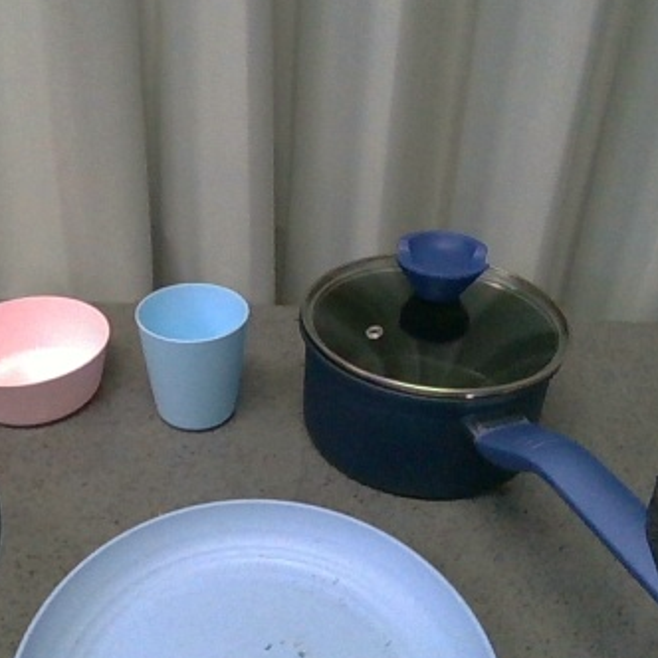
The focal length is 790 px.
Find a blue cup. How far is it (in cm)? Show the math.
Pixel: (199, 308)
Opposite edges: (192, 284), (192, 429)
Size in the image = 429 - 284 = 145 px
Real size ≈ 10.5 cm
Depth = focal length × real size / size in the image = 790 × 10.5 / 145 = 57.2 cm
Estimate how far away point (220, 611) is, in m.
0.419
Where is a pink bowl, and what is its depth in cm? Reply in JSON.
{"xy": [24, 357], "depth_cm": 62.4}
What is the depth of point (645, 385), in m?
0.622
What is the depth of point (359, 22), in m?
0.624
